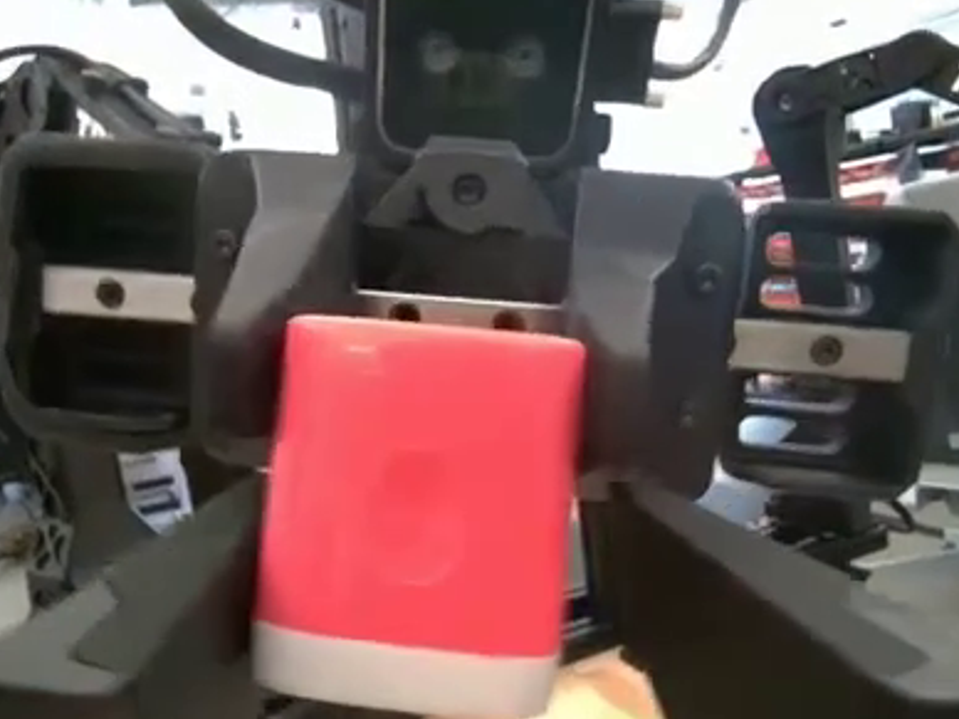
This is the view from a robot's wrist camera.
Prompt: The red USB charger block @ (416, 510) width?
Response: 3.3 cm

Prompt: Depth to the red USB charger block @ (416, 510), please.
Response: 8.6 cm

